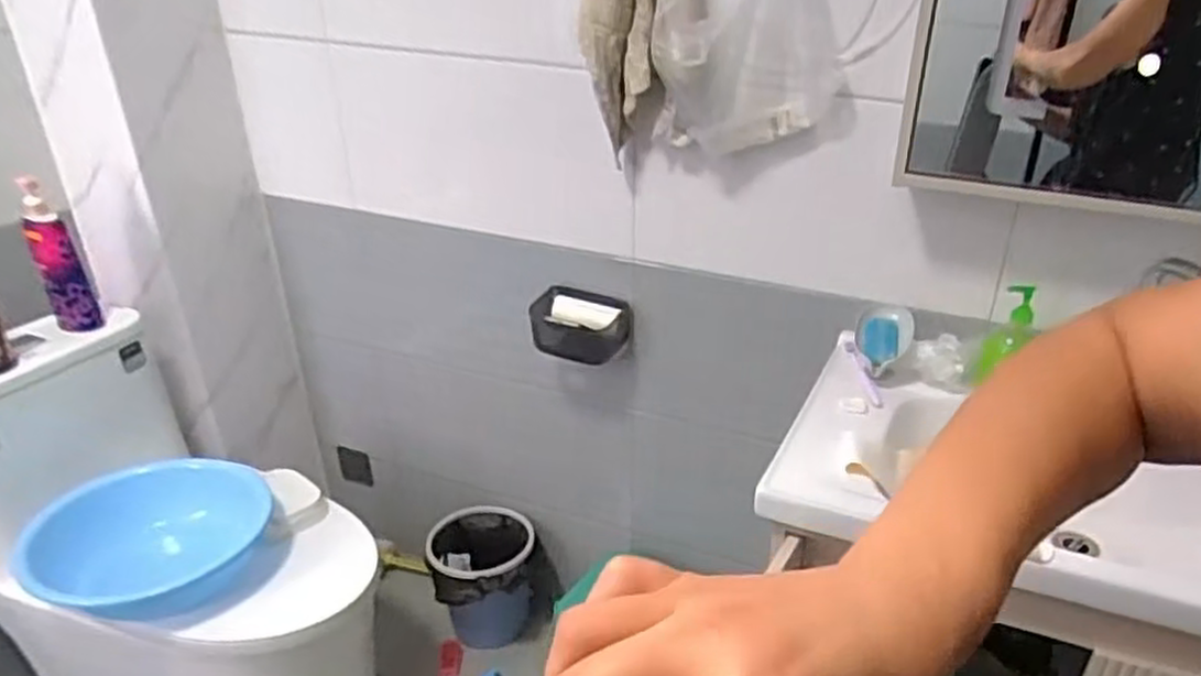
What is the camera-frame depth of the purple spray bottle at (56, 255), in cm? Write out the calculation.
Opposite edges: (25, 177), (86, 333)
Actual span parallel to the image plane: about 25.6 cm
Span in pixels = sqrt((86 - 25)^2 + (333 - 177)^2) = 168 px
Focal length: about 820 px
Depth = focal length * actual span / span in pixels = 820 * 25.6 / 168 = 125.0 cm
